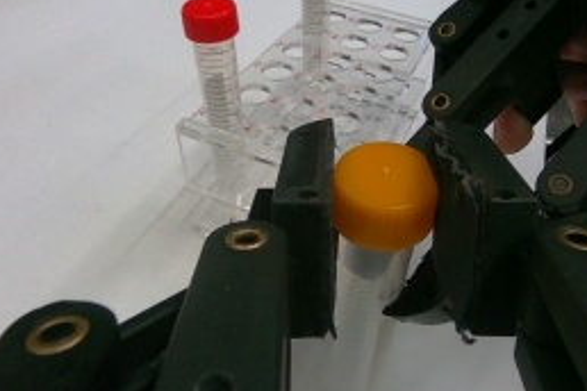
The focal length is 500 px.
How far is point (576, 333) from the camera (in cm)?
5.5
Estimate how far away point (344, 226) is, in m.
0.09
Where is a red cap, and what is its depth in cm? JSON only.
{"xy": [210, 21], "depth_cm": 18.2}
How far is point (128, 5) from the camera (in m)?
0.45
